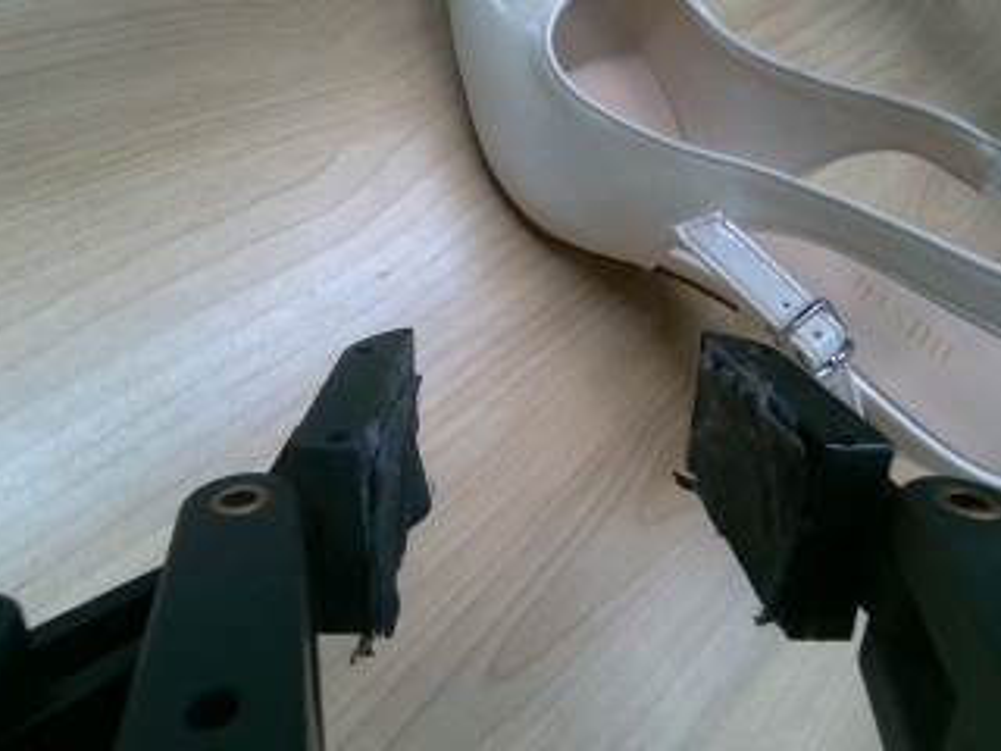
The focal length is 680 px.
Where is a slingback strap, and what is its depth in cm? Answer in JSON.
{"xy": [802, 320], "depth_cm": 13.3}
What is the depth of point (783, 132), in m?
0.193
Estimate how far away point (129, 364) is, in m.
0.148
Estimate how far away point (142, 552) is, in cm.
13.8
